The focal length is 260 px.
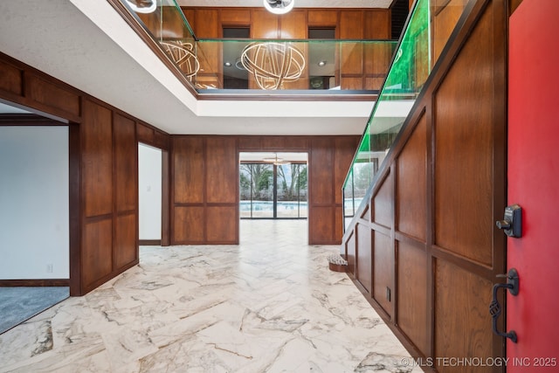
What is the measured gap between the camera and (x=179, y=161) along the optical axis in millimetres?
6094

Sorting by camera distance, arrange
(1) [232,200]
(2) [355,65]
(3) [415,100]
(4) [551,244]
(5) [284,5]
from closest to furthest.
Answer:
(4) [551,244] → (3) [415,100] → (5) [284,5] → (2) [355,65] → (1) [232,200]

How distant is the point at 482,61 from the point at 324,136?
494 cm

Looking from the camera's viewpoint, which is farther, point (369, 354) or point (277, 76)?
point (277, 76)

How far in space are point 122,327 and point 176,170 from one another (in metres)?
4.06

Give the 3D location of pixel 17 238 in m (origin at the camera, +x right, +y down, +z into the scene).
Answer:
(-3.70, 0.73, 3.62)

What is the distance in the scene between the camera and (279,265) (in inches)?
179

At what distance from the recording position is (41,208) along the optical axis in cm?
363

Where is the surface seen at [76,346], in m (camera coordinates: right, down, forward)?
(-1.79, 1.41, 2.26)

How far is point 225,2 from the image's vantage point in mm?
6207

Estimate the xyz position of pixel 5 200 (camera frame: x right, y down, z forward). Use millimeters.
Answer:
(-3865, 197, 3629)

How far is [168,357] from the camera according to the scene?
2.09 meters

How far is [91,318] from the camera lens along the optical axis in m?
2.75

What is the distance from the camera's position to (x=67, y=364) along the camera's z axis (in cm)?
202

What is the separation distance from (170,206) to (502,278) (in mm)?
6075

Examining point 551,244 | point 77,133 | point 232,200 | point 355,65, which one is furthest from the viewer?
point 232,200

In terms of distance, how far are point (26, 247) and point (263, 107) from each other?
4082 mm

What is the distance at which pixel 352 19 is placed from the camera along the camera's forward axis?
648 cm

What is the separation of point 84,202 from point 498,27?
4262 mm

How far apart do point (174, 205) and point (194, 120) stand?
2.33 metres

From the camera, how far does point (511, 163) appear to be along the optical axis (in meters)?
1.13

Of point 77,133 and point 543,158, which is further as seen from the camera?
point 77,133

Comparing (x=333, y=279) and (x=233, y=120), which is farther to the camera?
(x=233, y=120)
